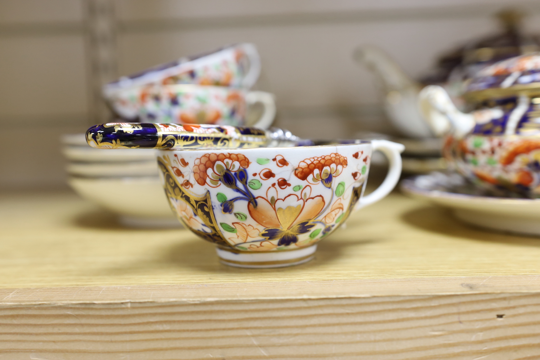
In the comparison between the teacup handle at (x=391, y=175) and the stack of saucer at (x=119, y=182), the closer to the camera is the teacup handle.
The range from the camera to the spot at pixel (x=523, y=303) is 0.217m.
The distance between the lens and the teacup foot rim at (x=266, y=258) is 0.247m.
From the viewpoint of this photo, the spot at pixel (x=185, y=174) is 0.234m away.
